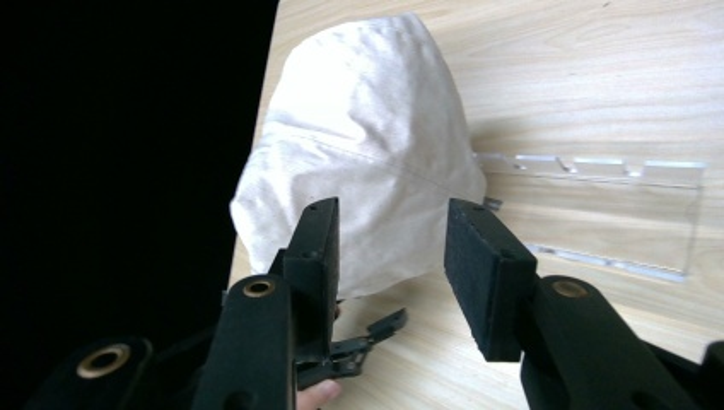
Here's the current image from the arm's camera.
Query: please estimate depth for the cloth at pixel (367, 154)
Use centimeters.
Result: Depth: 23.9 cm.
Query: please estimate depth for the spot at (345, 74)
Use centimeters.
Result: Depth: 25.0 cm.
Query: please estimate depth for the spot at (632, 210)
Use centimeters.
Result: Depth: 27.5 cm.
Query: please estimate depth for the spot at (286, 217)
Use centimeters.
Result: Depth: 23.8 cm.
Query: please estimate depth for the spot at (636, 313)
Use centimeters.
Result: Depth: 26.9 cm.
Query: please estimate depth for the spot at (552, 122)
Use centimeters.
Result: Depth: 32.1 cm.
